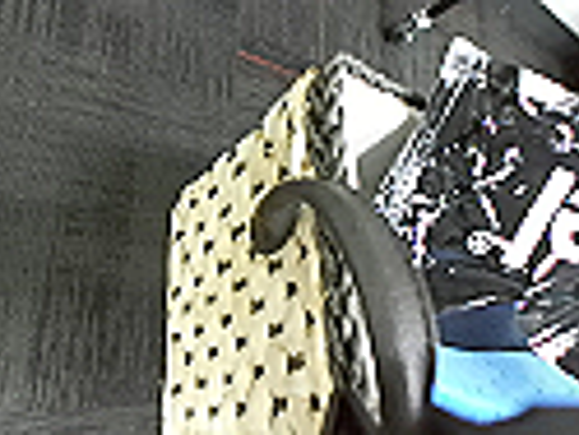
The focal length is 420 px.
1. From where this photo was taken, how far away is the carpet floor at (x=34, y=219)? Use cm. A rough figure will do. Tell me briefly.
About 50 cm.
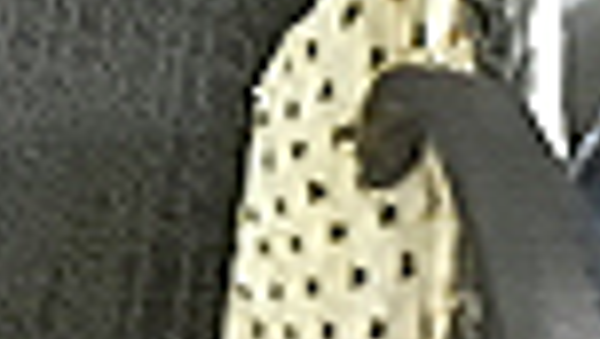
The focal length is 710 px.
2. From where this photo was taken, how far away is the spot at pixel (x=232, y=106)? Use cm. A rough figure will do. Tell me briefly.
About 31 cm.
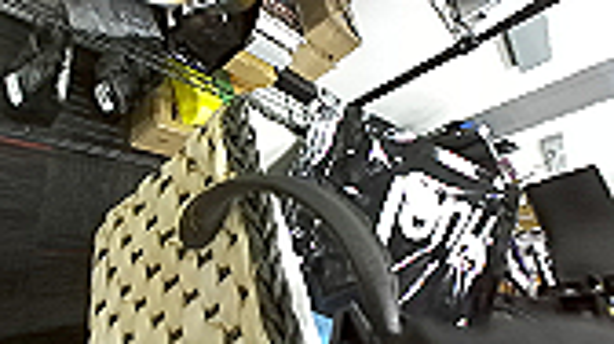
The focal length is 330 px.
3. From where this photo was taken, how far away is the spot at pixel (x=71, y=232)? Use cm. A rough figure will do. Tell me briefly.
About 91 cm.
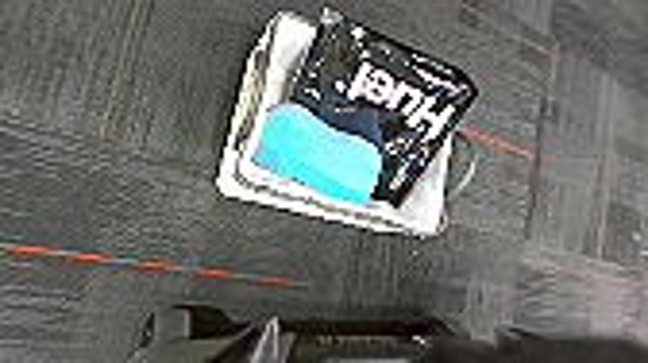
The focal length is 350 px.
4. From where this photo was taken, how far away is the black bag at (x=387, y=94)? Use cm. A rough figure will do. Tell me briefly.
About 57 cm.
